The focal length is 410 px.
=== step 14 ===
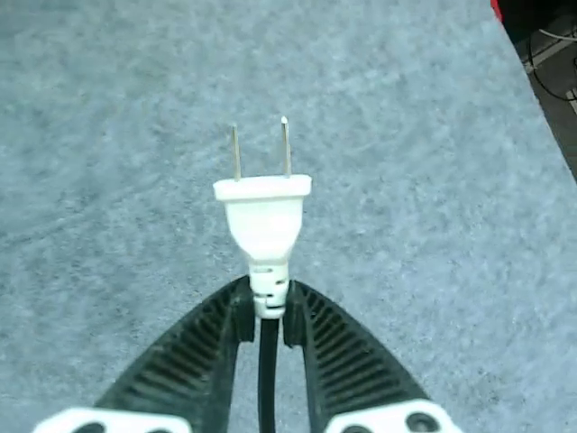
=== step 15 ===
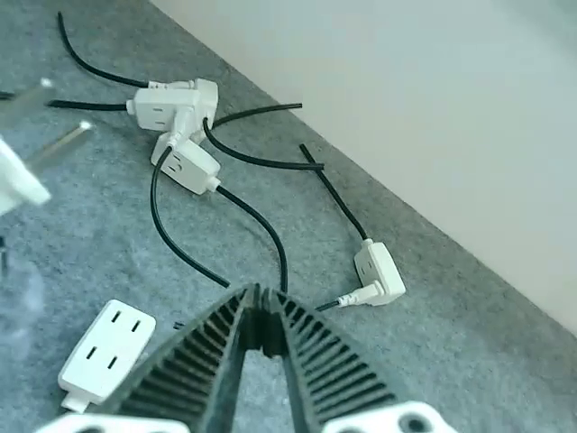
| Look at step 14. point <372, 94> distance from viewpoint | 24.1 centimetres. |
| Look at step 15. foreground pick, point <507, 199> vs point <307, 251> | Point <307, 251>. |
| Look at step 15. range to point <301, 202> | 38.0 centimetres. |
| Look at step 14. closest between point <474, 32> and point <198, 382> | Point <198, 382>. |
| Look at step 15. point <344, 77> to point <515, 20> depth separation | 8.5 centimetres. |
